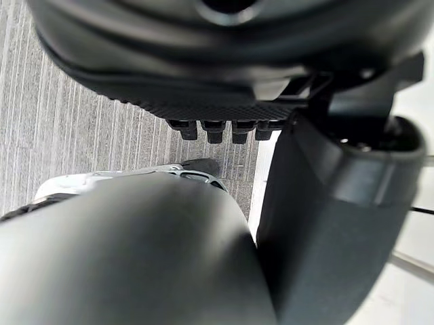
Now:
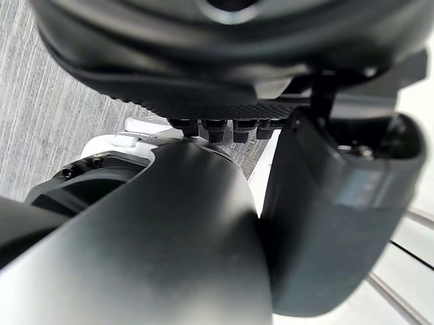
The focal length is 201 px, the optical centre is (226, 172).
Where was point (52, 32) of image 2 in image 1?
on the gripper
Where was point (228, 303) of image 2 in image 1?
out of view
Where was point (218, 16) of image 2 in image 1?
moved
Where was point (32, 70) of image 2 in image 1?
[20, 168]
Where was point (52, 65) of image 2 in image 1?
[38, 158]
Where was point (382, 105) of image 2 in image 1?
moved
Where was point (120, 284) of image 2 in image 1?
out of view
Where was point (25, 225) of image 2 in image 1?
out of view
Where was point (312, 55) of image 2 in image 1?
on the gripper
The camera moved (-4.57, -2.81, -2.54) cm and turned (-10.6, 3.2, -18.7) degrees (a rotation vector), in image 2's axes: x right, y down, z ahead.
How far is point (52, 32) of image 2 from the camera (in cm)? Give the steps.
Match in image 1: it moves with the camera, so can't triangulate
Depth ≈ 4.6 cm
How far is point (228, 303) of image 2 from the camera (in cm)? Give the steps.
Match in image 1: out of view, so can't triangulate
Depth ≈ 4.9 cm
